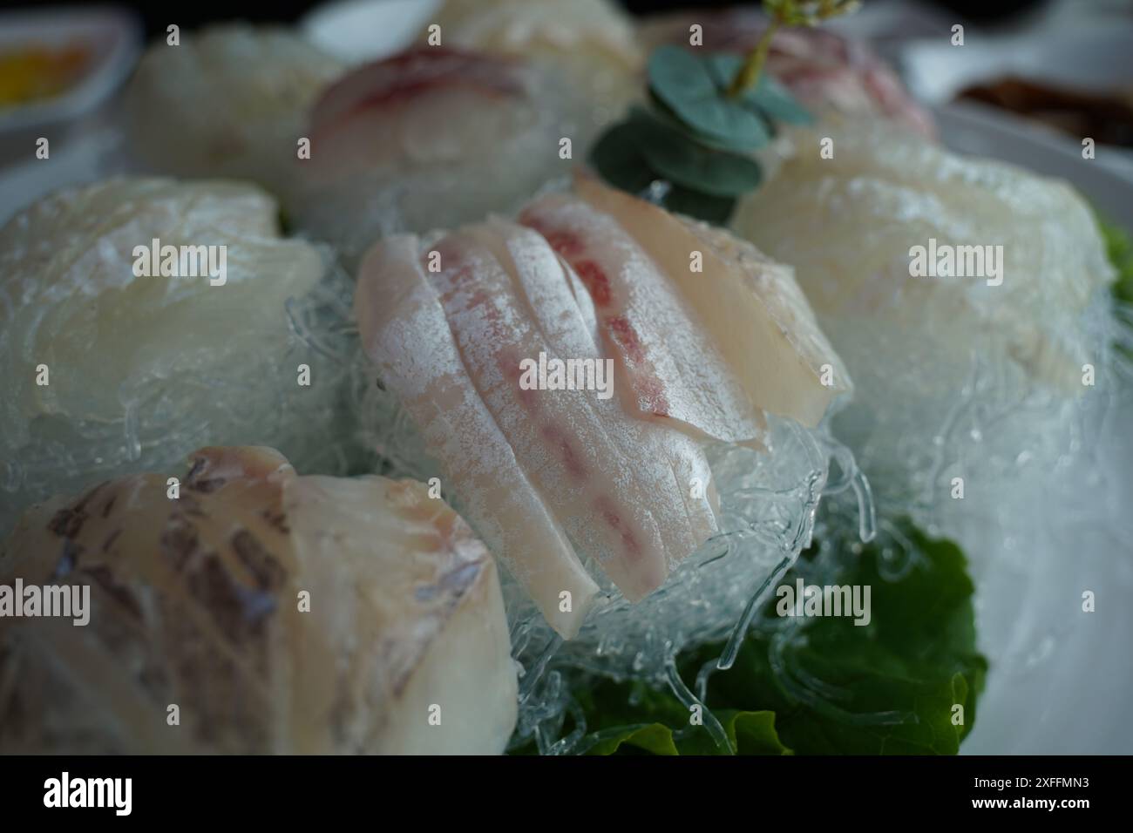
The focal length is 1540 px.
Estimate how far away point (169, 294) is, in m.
0.248
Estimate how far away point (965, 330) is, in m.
0.268
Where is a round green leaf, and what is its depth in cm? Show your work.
Pixel: (695, 161)
Edge pixels: (630, 123), (754, 188)
Apparent span = √((754 − 630)² + (188 − 123)²) = 140 px
True span ≈ 2.7 cm
Distance from the camera = focal length × true span / apparent span = 1540 × 2.7 / 140 = 29.7 cm
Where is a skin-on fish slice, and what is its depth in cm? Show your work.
Pixel: (464, 430)
Edge pixels: (369, 256), (576, 630)
Apparent span = √((576 − 369)² + (630 − 256)²) = 427 px
True span ≈ 6.3 cm
Distance from the camera = focal length × true span / apparent span = 1540 × 6.3 / 427 = 22.7 cm
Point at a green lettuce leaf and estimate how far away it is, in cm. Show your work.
Pixel: (826, 667)
Edge pixels: (578, 749), (973, 624)
Apparent span = √((973 − 578)² + (749 − 624)²) = 414 px
True span ≈ 7.1 cm
Distance from the camera = focal length × true span / apparent span = 1540 × 7.1 / 414 = 26.4 cm
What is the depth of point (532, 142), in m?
0.313
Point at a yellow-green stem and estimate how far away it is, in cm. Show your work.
Pixel: (754, 61)
Edge pixels: (733, 98), (778, 18)
Apparent span = √((778 − 733)² + (98 − 18)²) = 92 px
True span ≈ 1.7 cm
Distance from the camera = focal length × true span / apparent span = 1540 × 1.7 / 92 = 28.5 cm
